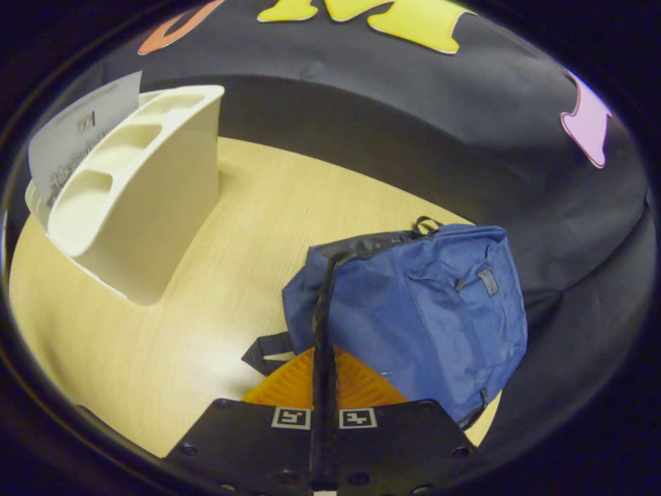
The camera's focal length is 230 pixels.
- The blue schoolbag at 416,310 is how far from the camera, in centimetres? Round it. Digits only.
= 25
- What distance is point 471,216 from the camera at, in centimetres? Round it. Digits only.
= 46
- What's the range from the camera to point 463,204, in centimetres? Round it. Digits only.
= 44
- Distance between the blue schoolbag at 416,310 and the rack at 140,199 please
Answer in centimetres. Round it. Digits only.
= 32
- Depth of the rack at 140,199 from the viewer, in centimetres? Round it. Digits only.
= 14
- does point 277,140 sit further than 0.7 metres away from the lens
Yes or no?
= no
